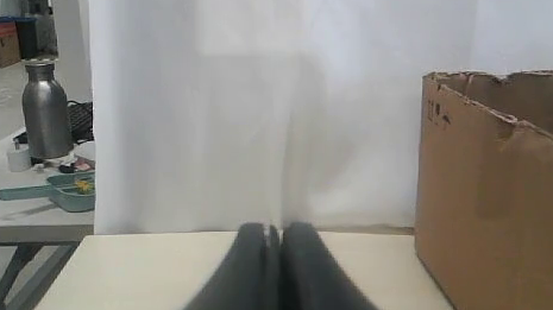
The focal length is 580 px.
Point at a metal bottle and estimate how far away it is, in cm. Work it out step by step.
Position in the image: (44, 97)
Opposite edges: (39, 62), (52, 159)
Span in pixels = sqrt((52 - 39)^2 + (159 - 62)^2) = 98 px
Real span ≈ 18.3 cm
Distance = focal length * real span / span in pixels = 580 * 18.3 / 98 = 108.3 cm
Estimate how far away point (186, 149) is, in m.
0.677
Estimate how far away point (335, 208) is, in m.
0.710
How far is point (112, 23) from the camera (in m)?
0.625
